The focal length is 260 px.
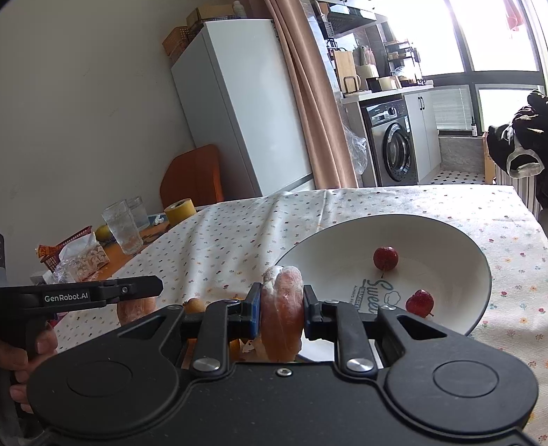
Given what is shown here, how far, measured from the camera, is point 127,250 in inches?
22.71

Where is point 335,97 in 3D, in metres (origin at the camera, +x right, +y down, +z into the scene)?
(0.310, -0.649, 1.213)

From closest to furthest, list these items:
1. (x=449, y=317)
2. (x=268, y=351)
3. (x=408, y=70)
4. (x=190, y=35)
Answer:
(x=268, y=351)
(x=449, y=317)
(x=190, y=35)
(x=408, y=70)

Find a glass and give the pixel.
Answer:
[124, 227]

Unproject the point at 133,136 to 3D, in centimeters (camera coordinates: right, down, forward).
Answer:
(-78.3, -47.8, 123.8)

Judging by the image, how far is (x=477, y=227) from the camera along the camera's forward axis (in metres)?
0.26

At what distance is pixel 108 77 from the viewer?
3.522ft

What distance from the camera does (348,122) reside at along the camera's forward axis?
1.52 metres

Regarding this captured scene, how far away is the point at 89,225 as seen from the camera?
1.14 metres

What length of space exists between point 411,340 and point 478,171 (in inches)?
107.59

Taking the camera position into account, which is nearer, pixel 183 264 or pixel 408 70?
pixel 183 264

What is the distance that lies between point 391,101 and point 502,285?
1850mm

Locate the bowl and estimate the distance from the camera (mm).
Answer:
(381,220), 288 mm

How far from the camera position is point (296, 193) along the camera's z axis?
22.13 inches

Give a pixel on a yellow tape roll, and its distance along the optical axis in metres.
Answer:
(180, 211), 0.641 metres

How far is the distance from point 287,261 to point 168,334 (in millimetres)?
213

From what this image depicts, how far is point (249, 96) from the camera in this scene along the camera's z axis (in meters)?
1.04

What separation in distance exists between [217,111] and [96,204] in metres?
0.80

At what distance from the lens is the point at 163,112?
51.80 inches

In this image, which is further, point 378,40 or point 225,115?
point 378,40
